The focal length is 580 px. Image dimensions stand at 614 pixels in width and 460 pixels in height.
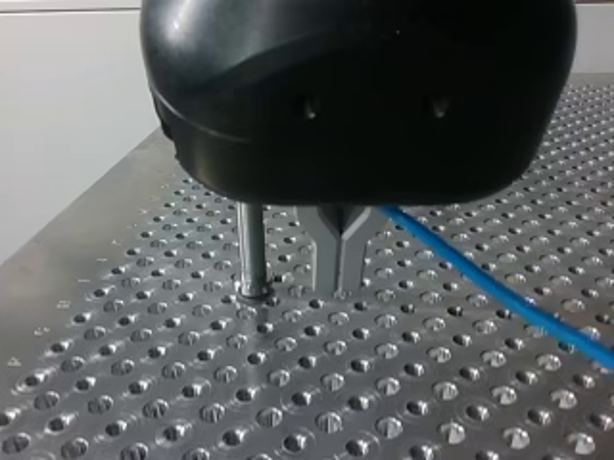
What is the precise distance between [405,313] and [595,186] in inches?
7.65

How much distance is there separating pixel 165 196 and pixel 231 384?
0.609 ft

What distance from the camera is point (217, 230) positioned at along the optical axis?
12.72 inches

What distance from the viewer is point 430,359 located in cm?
22.4

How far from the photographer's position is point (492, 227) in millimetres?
324

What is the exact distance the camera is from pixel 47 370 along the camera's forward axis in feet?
0.717

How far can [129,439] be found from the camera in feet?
0.615

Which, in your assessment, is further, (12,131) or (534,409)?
(12,131)

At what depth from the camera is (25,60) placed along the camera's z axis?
1190mm

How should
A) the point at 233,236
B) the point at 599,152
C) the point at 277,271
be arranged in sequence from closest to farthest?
the point at 277,271, the point at 233,236, the point at 599,152

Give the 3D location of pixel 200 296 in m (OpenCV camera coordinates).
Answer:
(-0.049, 0.030, 0.264)

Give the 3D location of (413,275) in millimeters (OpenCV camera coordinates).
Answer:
(51, 22, 279)

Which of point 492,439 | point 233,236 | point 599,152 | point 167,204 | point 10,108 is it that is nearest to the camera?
point 492,439

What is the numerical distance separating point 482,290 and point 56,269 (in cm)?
20.5

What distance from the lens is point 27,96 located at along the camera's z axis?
122.9 centimetres

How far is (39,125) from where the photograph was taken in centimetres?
125.8

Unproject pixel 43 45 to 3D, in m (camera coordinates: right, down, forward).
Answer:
(-0.527, -0.369, 1.170)

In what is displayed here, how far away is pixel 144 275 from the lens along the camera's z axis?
281mm

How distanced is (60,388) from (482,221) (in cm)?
23.3

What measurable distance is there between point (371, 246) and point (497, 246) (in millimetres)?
65

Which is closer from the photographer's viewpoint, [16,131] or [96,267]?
[96,267]

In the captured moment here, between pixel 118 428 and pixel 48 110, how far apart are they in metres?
1.195

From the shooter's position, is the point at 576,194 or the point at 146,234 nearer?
the point at 146,234
